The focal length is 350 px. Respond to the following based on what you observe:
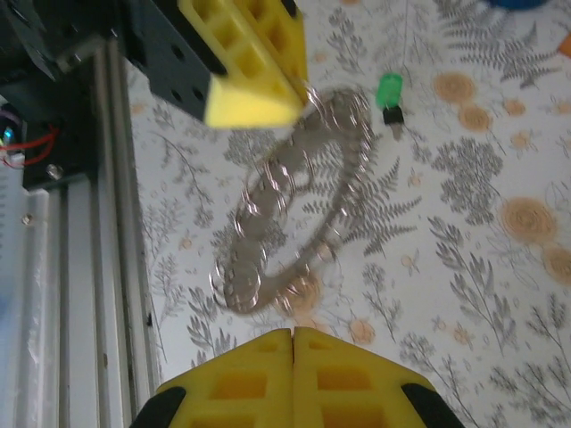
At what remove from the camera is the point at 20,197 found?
0.332 m

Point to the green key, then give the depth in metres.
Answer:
[388, 92], 0.335 metres

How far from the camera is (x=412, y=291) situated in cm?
26.3

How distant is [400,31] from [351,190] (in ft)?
0.683

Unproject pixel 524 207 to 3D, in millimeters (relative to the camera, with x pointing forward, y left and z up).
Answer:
(282, -193, 5)

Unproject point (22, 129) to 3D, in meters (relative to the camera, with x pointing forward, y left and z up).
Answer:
(0.368, 0.284, 0.090)

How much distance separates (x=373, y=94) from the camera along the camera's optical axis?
346 millimetres

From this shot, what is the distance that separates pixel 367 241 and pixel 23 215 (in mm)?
316

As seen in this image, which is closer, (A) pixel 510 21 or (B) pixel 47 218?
(B) pixel 47 218

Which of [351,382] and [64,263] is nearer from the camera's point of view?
[351,382]

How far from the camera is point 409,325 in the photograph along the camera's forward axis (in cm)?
25.3

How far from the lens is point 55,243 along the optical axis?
0.308 m

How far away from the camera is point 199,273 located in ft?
0.934

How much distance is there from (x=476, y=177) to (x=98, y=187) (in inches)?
13.59

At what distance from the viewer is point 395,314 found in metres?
0.257

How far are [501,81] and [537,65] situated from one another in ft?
0.139

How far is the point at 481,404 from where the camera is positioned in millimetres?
228

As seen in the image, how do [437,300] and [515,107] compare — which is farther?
[515,107]
